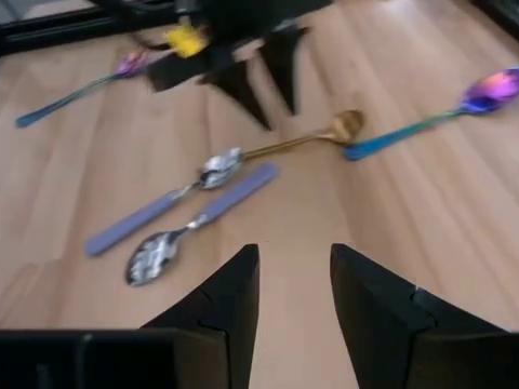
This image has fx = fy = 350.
**Question:** For this frame, decide whether the end effector is aligned with the gold spoon at column 345, row 129 to within 1.5 inches.
**Answer:** no

**Question:** What is the iridescent spoon at column 496, row 91's position relative to the fingertips, in the tool frame? (Unit: inches)
**Answer:** right: 8.5 inches / up: 1.3 inches / forward: 10.3 inches

**Question:** To grab the shiny silver spoon at column 157, row 250, do I steer left or right?
**Answer:** left

